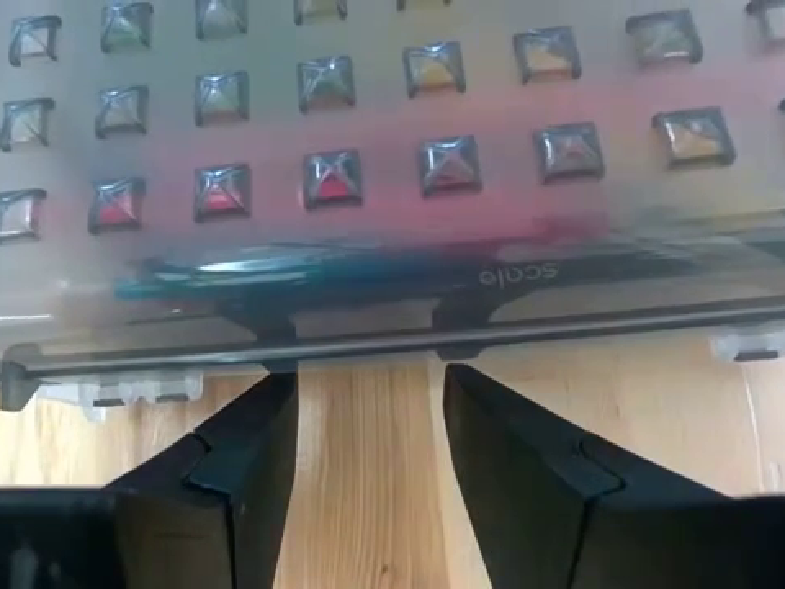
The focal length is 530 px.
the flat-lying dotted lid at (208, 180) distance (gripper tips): 5.4 cm.
